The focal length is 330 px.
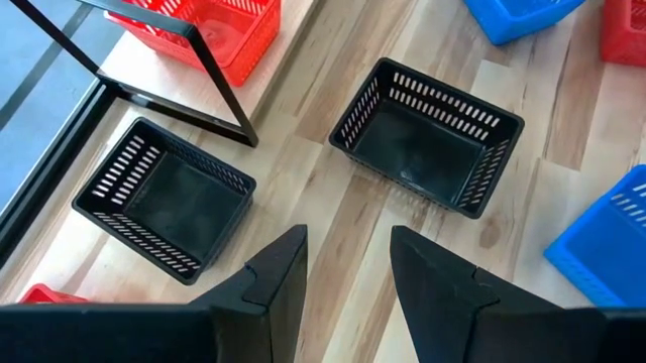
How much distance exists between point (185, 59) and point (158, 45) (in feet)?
0.115

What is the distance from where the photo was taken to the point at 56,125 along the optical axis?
1525 millimetres

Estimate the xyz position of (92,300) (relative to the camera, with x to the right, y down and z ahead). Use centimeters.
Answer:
(-25.1, 12.5, 34.8)

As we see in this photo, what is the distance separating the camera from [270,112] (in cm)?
40.0

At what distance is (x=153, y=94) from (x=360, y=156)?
0.244m

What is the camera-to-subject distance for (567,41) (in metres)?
0.399

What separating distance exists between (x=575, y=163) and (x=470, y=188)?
0.126 meters

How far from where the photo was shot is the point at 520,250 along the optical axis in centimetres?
33.1

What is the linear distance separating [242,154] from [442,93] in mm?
232

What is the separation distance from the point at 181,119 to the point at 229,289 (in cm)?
40.2

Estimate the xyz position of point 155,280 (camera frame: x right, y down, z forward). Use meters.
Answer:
(-0.182, 0.104, 0.350)

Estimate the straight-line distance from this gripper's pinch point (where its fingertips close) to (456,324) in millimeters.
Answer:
48

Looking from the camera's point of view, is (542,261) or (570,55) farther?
(570,55)

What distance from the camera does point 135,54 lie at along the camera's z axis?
38.3cm

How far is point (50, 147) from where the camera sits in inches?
15.17

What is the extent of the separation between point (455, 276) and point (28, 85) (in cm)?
221.5

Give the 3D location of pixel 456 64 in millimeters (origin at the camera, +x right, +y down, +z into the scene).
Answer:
(162, -149, 401)

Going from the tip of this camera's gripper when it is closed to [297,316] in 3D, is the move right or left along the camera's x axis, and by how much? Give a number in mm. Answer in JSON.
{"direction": "left", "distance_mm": 17}

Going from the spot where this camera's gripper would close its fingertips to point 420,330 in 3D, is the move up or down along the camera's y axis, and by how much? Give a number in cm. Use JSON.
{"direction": "down", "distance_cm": 1.8}

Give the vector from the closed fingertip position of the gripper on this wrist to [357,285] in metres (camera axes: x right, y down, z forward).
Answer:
(0.023, 0.085, 0.225)

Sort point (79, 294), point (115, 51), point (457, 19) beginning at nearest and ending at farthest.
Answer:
1. point (79, 294)
2. point (115, 51)
3. point (457, 19)

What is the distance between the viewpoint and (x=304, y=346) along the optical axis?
1.055ft

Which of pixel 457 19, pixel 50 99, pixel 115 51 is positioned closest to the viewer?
pixel 115 51

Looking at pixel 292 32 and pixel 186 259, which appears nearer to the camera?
pixel 186 259

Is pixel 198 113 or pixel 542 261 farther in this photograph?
pixel 198 113

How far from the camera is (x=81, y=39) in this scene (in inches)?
66.00

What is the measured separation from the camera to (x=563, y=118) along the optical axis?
0.369 meters
